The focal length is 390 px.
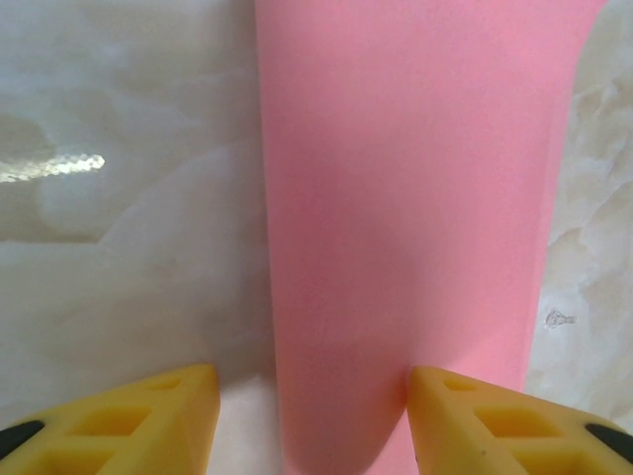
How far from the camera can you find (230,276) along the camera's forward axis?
0.289ft

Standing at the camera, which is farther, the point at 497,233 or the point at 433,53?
the point at 497,233

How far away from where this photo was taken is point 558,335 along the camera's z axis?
0.131 m

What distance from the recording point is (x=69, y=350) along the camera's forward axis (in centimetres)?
8.1

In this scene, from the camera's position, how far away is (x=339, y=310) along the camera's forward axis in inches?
3.72

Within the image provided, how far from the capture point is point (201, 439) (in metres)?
0.081

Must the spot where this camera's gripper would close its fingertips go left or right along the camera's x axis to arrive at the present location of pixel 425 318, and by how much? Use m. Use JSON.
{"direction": "right", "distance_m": 0.030}

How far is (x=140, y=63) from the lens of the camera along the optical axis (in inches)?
2.82

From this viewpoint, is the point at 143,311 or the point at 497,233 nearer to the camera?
the point at 143,311

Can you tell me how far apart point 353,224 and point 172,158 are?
0.136 ft

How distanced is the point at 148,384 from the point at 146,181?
0.133 feet

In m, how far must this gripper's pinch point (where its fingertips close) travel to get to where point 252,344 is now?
0.017

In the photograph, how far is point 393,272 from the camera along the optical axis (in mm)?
97

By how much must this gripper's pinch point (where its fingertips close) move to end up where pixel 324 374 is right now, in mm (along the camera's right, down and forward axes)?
(3, 0, 5)

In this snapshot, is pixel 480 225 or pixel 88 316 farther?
pixel 480 225

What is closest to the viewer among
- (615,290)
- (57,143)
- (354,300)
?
(57,143)

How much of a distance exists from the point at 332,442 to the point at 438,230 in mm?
64

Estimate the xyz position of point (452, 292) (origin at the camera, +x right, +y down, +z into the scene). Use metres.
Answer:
(0.038, 0.014, 0.105)

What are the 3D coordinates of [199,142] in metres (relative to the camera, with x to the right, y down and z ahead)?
(-0.022, -0.020, 0.079)

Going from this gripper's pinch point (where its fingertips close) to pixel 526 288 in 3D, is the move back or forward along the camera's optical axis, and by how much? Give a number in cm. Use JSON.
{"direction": "forward", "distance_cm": 2.4}

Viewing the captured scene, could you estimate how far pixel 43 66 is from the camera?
0.067 metres

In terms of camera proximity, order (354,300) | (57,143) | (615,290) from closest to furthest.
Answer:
(57,143) < (354,300) < (615,290)

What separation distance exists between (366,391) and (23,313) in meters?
0.081

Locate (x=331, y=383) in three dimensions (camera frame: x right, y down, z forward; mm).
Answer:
(6, 37, 100)

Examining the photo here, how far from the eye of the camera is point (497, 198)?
10.3 cm

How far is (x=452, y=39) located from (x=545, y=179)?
0.050 metres

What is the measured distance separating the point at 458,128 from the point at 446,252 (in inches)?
1.23
